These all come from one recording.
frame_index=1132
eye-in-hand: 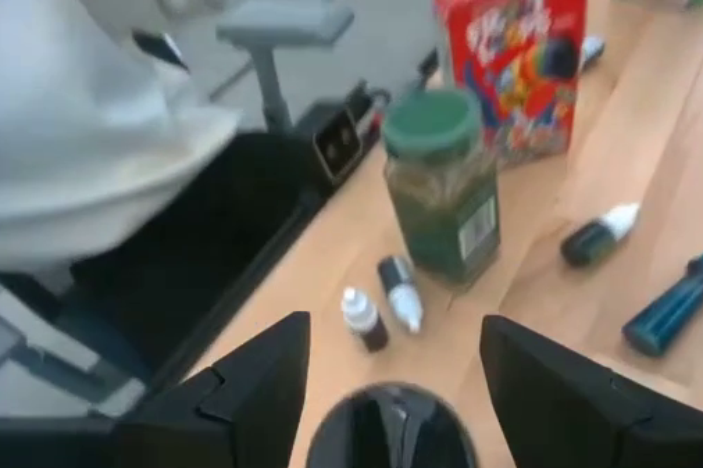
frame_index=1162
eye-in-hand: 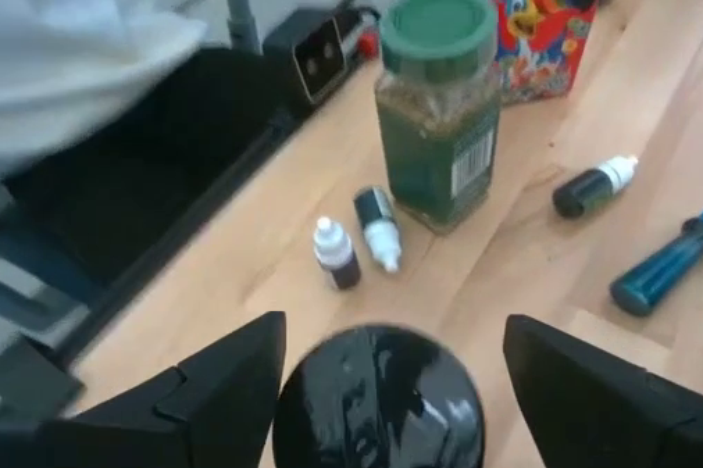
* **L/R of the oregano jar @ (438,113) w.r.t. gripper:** right
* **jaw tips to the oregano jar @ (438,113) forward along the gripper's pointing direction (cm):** 8.9
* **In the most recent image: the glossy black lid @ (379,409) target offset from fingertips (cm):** left by 0.7; down by 0.6; back by 2.1
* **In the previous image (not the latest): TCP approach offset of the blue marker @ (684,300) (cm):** 9.2
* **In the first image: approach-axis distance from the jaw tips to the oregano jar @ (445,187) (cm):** 10.4
